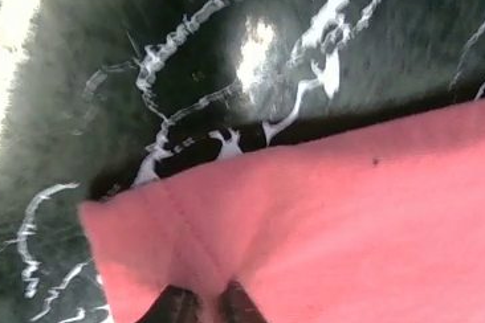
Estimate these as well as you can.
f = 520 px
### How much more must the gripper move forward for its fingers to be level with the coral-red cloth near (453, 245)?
1.2 cm

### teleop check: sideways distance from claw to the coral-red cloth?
Right by 7.2 cm

